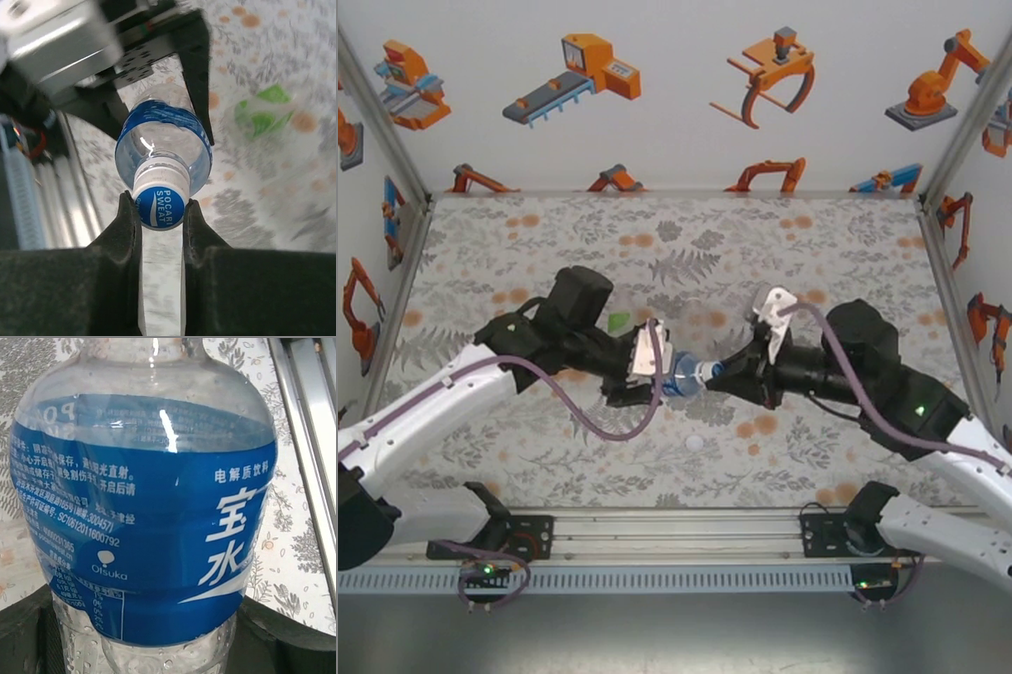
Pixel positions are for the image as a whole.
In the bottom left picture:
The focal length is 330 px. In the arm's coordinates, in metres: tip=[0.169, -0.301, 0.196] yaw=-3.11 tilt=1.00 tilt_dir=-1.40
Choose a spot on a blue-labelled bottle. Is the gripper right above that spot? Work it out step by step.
Blue-labelled bottle: at (142, 521)
Where the gripper would land: (141, 578)
Error right in the picture ≈ 0.020 m
Error up in the picture ≈ 0.011 m
Picture right, in the arm's axes = (cos(yaw), sin(yaw)) = (cos(-3.11), sin(-3.11)) = (-1.000, -0.032)
Picture up, in the arm's axes = (-sin(yaw), cos(yaw)) = (0.032, -1.000)
Move = error right · picture right + error up · picture up = 0.020 · (-1.000, -0.032) + 0.011 · (0.032, -1.000) = (-0.020, -0.012) m
New position = tip + move = (0.169, -0.301) + (-0.020, -0.012) = (0.149, -0.313) m
Length of the move = √((-0.020)² + (-0.012)²) = 0.023 m
Lined up (within 0.02 m)? 0.023 ≥ 0.02, so no
